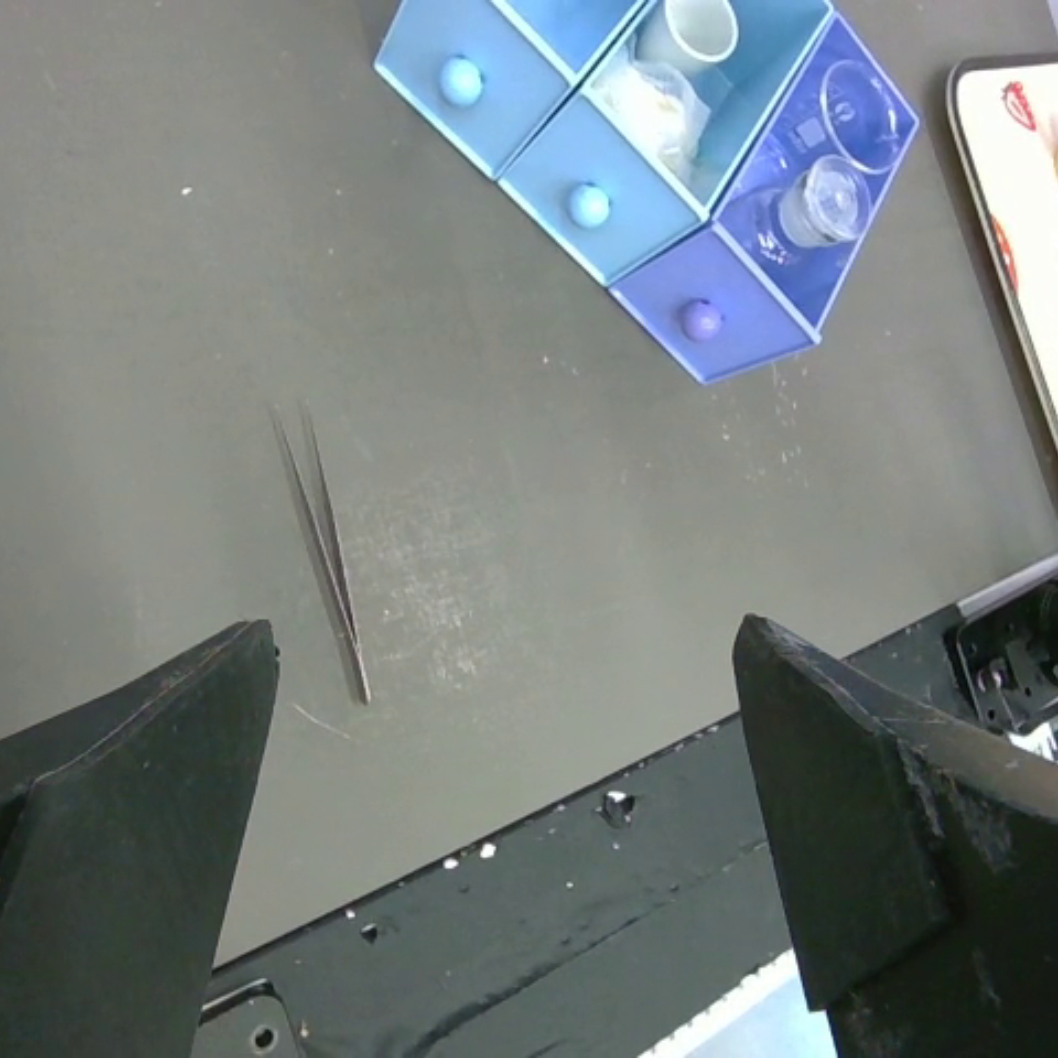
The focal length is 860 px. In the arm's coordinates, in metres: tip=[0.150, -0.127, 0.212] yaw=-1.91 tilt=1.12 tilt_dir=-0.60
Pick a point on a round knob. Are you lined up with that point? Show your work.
Round knob: at (463, 82)
Where the gripper would land if it went straight down: (259, 670)
Gap right in the image ≈ 0.061 m
Gap up in the image ≈ 0.237 m
Image right, in the arm's axes = (cos(yaw), sin(yaw)) = (cos(-1.91), sin(-1.91)) = (-0.333, -0.943)
Image up, in the arm's axes = (-sin(yaw), cos(yaw)) = (0.943, -0.333)
Move = gap right × image right + gap up × image up = 0.061 × (-0.333, -0.943) + 0.237 × (0.943, -0.333) = (0.203, -0.136) m
New position = tip + move = (0.150, -0.127) + (0.203, -0.136) = (0.353, -0.263) m
Distance to move = √(0.203² + (-0.136)²) = 0.244 m
Lined up (within 0.02 m)? 0.244 ≥ 0.02, so no
